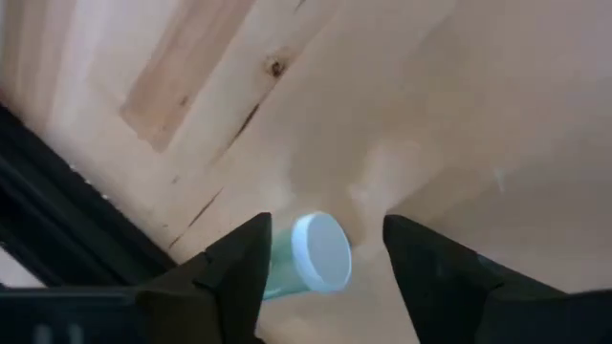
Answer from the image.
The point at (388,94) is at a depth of 9.2 cm.
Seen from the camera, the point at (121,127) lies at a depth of 13.3 cm.
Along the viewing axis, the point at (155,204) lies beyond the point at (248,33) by 4.9 cm.
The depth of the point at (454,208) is 10.0 cm.
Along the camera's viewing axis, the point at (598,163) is 8.2 cm out.
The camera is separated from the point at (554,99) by 7.9 cm.
